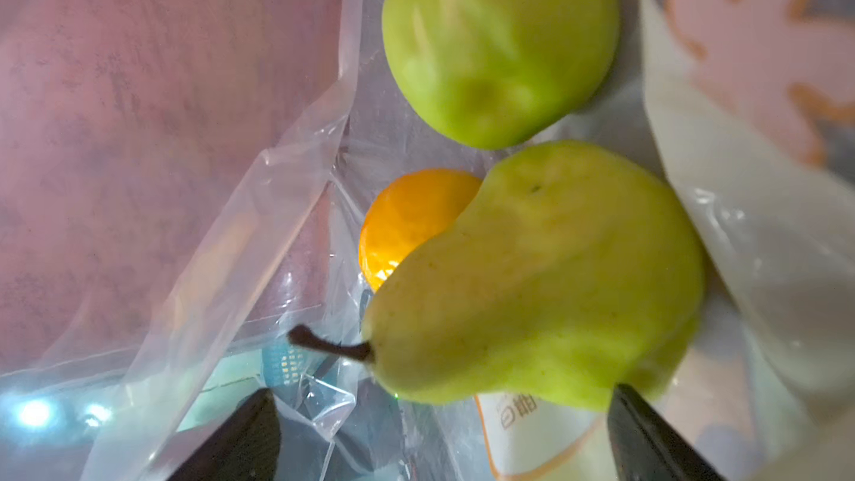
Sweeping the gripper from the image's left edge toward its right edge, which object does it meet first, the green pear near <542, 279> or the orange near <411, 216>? The orange.
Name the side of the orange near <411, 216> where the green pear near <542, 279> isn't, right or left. Left.
